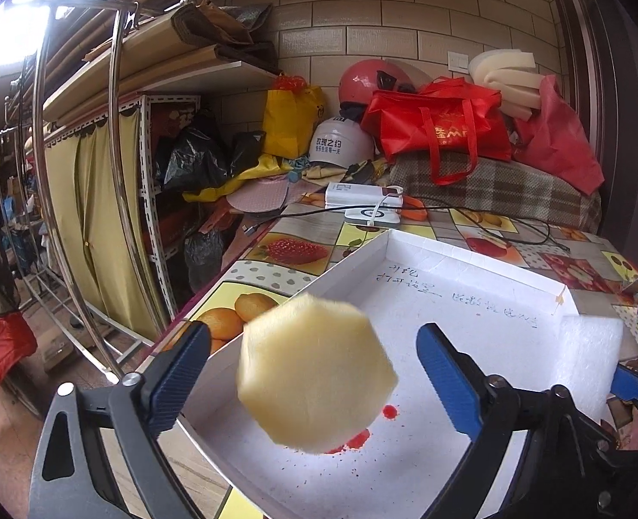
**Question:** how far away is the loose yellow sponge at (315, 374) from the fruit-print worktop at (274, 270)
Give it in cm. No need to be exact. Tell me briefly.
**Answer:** Around 21 cm.

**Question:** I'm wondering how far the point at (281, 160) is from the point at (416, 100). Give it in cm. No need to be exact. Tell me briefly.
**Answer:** Close to 45 cm.

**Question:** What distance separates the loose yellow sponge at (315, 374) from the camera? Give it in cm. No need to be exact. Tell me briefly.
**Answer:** 9 cm from the camera.

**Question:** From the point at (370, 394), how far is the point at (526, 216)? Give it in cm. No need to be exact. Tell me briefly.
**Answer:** 78 cm

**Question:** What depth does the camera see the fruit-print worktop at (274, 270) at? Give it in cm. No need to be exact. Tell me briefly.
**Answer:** 30 cm.

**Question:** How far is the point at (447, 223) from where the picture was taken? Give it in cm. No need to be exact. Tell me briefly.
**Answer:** Approximately 47 cm.

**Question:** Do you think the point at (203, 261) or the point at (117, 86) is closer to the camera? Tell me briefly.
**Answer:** The point at (117, 86) is in front.

